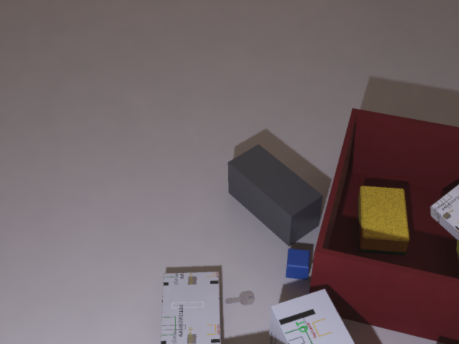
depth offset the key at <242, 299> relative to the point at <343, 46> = -38.2 cm
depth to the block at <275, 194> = 89.2 cm
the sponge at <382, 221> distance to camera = 89.4 cm
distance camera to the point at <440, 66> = 118.7 cm
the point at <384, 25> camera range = 127.9 cm
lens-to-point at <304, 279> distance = 87.0 cm
